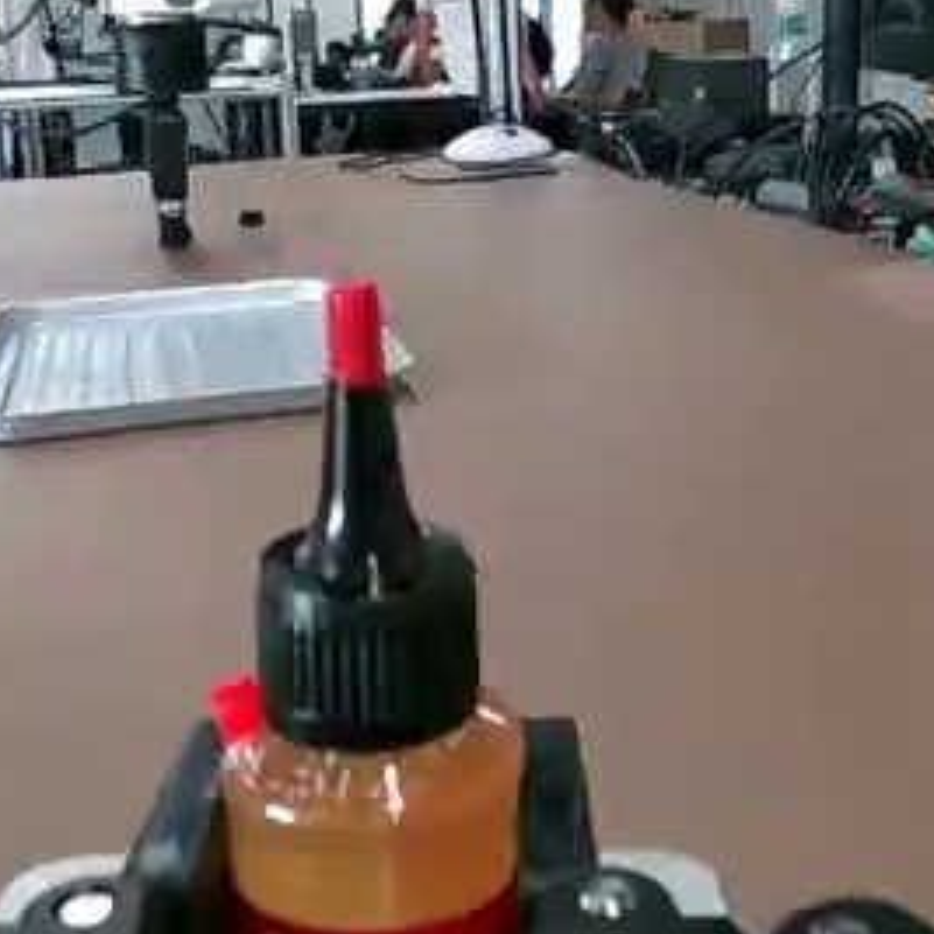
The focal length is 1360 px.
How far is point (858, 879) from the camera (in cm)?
24.8
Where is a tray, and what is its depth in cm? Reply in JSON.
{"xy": [169, 355], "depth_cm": 68.7}
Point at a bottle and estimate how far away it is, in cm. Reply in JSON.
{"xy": [372, 785], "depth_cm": 12.3}
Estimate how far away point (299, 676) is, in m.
0.126
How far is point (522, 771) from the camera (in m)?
0.130
